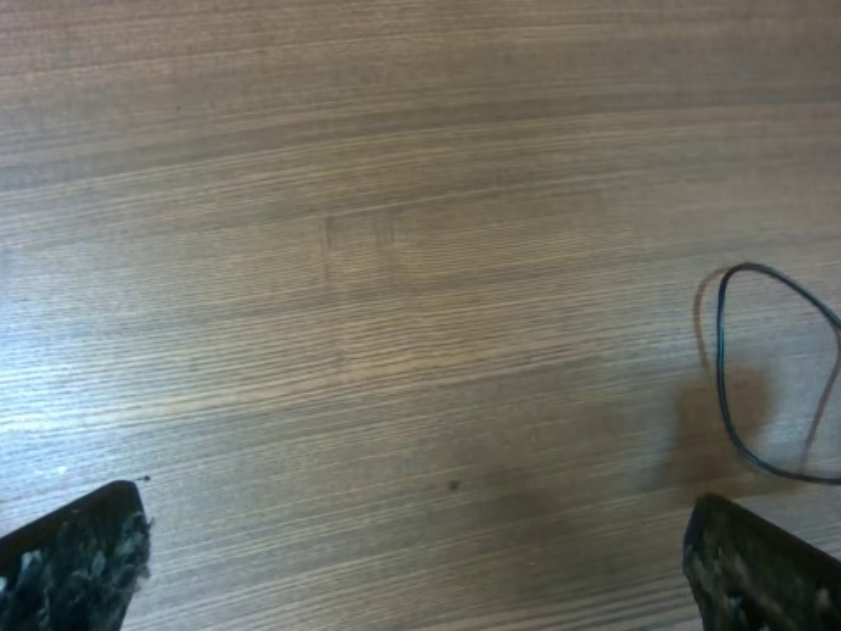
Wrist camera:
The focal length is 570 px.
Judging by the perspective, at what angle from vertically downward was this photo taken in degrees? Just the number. 14
